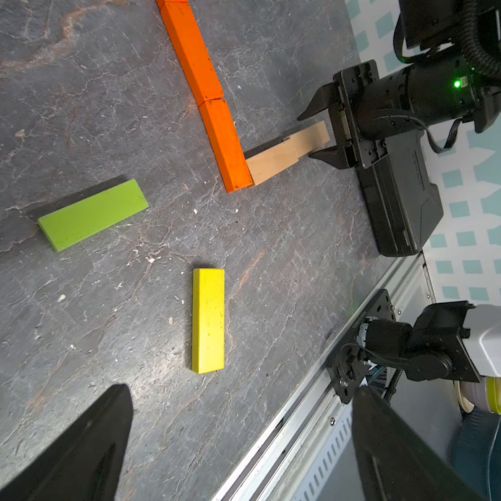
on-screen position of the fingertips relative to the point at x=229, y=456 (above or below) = above
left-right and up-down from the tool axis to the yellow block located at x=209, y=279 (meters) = left by 0.028; down by 0.060
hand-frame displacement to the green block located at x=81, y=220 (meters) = left by 0.115; up by 0.010; forward by 0.127
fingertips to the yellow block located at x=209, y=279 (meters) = 0.174
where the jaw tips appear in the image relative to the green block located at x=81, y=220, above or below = below
